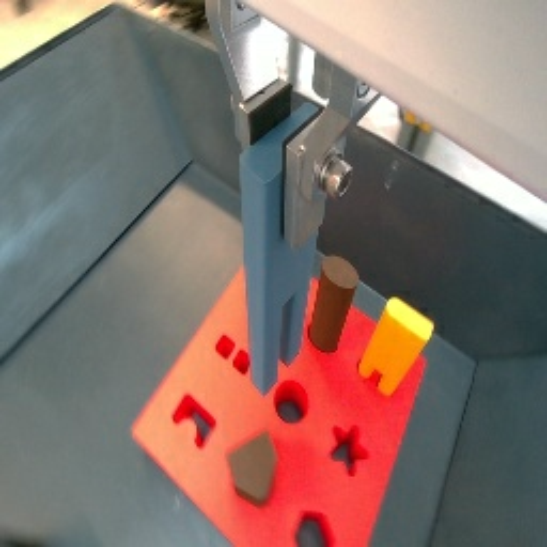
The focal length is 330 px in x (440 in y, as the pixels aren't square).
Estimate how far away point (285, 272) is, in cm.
17.4
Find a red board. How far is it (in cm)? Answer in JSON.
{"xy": [212, 379], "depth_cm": 36.1}
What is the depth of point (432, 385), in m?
0.41
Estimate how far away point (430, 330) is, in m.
0.28
